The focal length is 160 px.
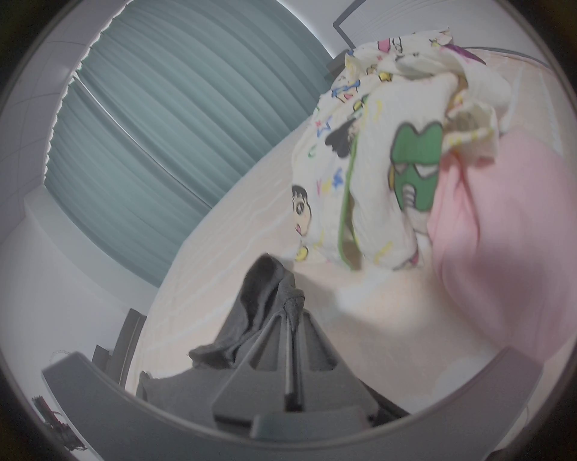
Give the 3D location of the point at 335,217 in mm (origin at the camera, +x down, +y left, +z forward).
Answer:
(-8, -28, 91)

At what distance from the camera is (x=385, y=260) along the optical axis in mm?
78

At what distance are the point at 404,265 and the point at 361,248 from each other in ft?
0.090

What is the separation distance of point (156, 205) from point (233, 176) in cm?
86.8

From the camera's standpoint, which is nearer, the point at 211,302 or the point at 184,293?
the point at 211,302

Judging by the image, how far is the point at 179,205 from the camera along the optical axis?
1.312 meters

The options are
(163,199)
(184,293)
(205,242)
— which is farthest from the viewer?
(163,199)

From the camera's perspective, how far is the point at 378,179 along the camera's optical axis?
0.063m

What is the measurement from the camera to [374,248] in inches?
3.07

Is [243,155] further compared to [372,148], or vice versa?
[243,155]

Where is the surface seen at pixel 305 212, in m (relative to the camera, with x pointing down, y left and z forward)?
(-0.015, -0.014, 0.124)

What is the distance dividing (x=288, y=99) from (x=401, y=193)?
142.3cm

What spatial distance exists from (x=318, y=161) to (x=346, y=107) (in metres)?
0.079

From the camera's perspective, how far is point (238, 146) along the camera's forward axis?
115.8cm

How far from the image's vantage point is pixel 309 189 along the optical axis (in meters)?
0.118

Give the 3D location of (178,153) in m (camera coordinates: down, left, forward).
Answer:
(-0.666, 0.944, 1.066)

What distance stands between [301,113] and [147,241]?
2.106m

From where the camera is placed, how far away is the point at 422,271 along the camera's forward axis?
70 mm

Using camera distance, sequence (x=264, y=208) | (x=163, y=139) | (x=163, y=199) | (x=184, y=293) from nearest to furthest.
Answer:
1. (x=264, y=208)
2. (x=184, y=293)
3. (x=163, y=139)
4. (x=163, y=199)

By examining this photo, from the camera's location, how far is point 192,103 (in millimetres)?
881

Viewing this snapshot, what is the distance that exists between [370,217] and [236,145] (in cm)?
137.4

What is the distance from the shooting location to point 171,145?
3.321ft

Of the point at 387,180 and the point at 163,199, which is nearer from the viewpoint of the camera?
the point at 387,180
